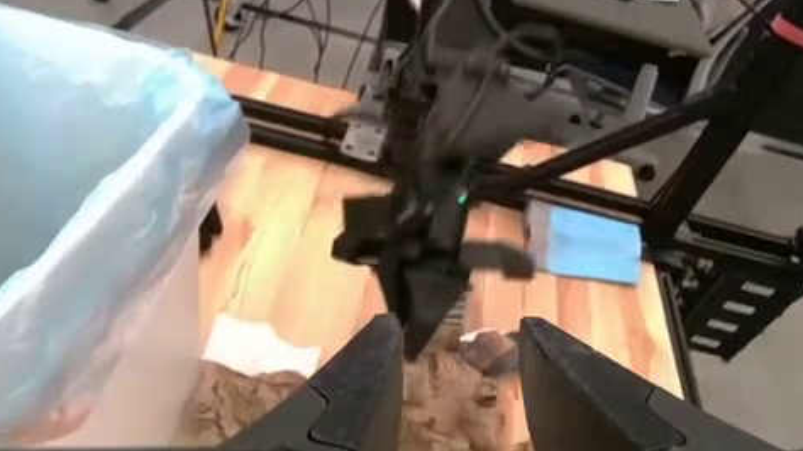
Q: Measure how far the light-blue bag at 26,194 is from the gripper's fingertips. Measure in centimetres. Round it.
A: 38
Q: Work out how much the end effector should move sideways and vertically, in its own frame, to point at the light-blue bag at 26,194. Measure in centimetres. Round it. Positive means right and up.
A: [-28, -3]
